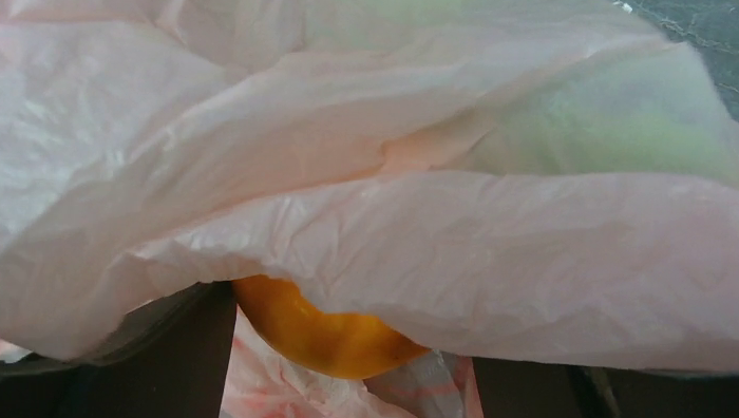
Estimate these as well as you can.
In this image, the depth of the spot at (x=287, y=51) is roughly twenty centimetres.
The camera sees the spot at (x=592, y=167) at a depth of nineteen centimetres.
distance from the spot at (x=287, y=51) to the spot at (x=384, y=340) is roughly fourteen centimetres
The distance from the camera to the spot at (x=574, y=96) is twenty centimetres.
